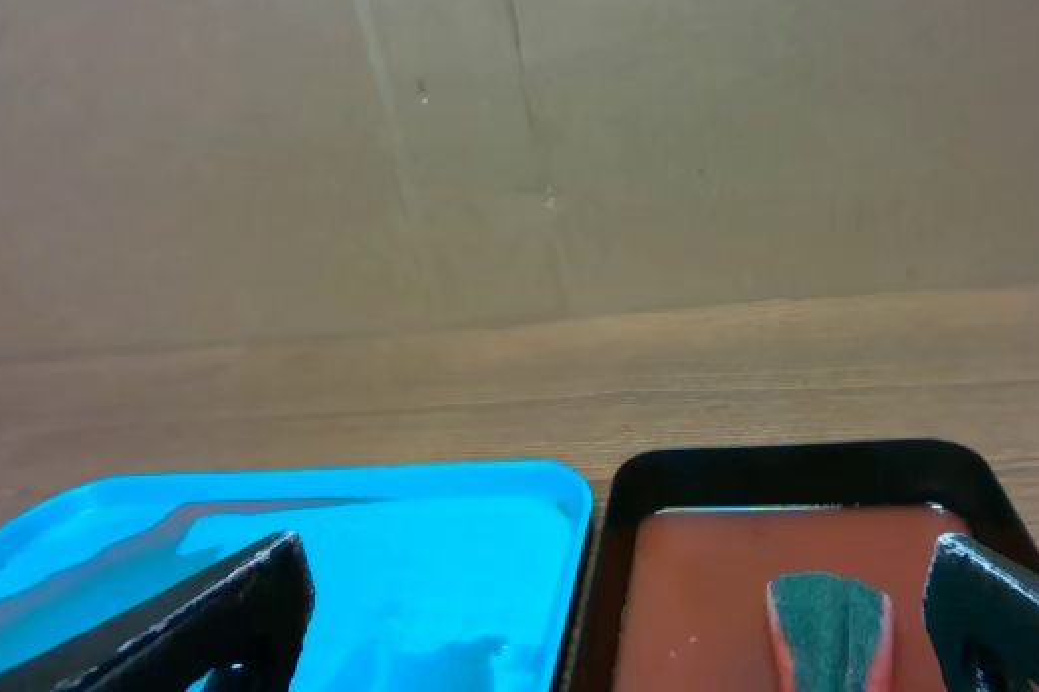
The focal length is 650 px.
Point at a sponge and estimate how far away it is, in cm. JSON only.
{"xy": [829, 611], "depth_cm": 26.5}
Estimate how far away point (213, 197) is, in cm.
67.2
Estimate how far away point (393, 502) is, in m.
0.42
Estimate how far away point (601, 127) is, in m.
0.58
